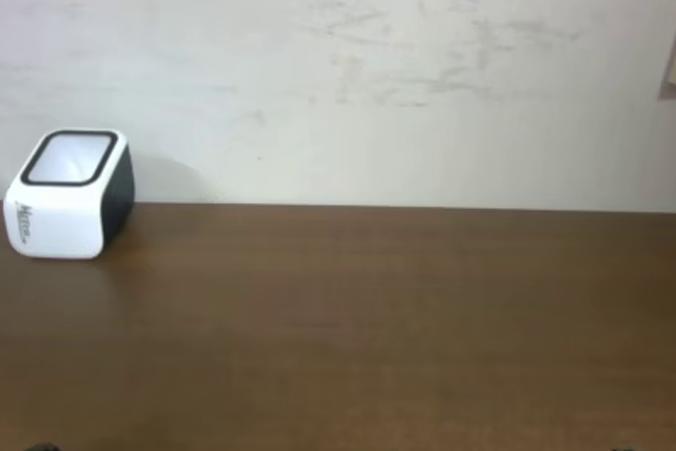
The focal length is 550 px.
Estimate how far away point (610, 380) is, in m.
0.37
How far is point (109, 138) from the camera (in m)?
0.55
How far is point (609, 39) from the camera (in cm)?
53.8
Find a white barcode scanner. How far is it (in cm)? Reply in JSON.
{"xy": [70, 197], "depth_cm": 48.6}
